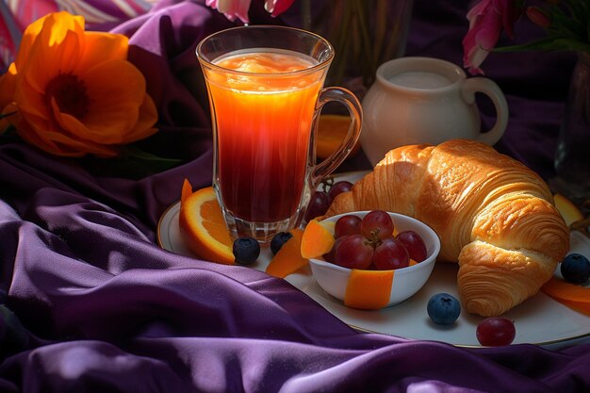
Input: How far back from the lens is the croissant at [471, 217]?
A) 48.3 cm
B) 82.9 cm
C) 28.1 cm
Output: B
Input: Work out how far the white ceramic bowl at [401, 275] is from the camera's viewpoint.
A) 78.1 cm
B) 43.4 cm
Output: A
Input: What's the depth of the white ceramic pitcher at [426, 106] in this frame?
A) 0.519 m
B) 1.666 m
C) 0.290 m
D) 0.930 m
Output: D
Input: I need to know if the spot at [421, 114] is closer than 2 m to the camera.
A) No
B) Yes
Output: B
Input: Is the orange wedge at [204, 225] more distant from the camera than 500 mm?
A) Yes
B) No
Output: A
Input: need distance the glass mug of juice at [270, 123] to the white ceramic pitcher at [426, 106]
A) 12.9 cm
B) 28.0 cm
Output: A
